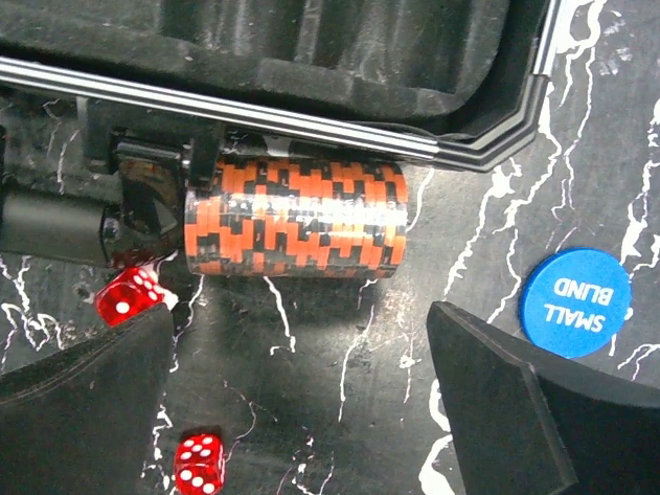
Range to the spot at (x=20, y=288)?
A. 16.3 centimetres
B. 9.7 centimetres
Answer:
A
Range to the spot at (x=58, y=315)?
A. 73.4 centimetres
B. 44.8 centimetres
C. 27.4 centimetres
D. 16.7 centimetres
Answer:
D
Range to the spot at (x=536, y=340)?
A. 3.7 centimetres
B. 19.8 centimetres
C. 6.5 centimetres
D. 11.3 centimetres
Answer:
B
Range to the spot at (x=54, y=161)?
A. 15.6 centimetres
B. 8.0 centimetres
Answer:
A
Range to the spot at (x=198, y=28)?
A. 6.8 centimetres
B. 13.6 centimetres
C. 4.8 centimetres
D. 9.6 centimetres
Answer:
B
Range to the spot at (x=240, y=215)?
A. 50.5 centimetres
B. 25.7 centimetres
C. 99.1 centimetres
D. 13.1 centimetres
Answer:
D
